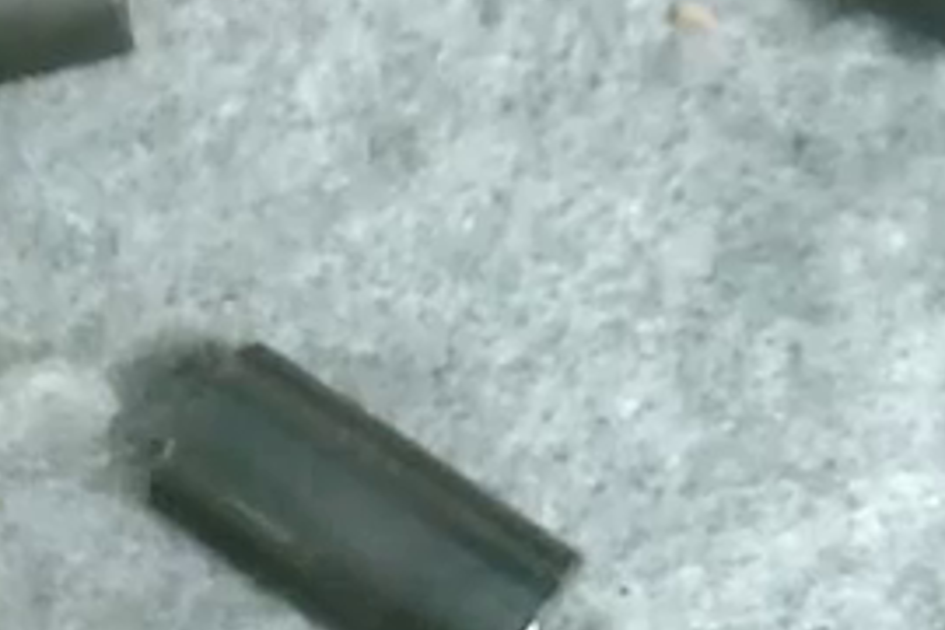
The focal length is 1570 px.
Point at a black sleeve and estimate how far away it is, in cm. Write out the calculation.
Position in the image: (348, 523)
Opposite edges: (284, 594), (394, 428)
Size in the image = √((394 − 284)² + (594 − 428)²) = 199 px
Physical size ≈ 1.7 cm
Depth = focal length × physical size ÷ size in the image = 1570 × 1.7 ÷ 199 = 13.4 cm
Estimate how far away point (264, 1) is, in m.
0.154
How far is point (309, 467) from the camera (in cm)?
13.2
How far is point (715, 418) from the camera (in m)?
0.145
